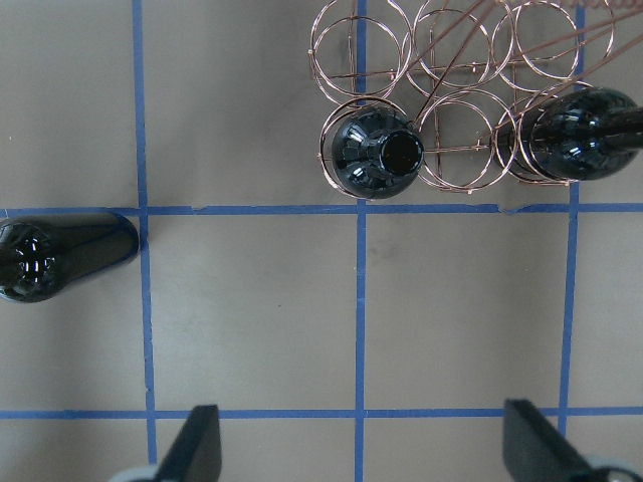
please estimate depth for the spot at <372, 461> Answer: Somewhere near 0.549 metres.
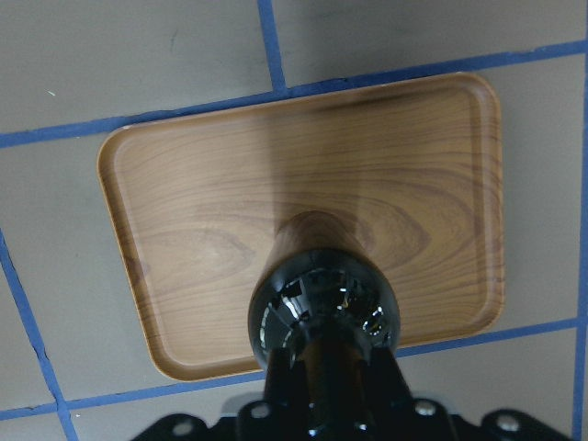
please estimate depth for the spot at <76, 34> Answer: Somewhere near 0.304 metres.
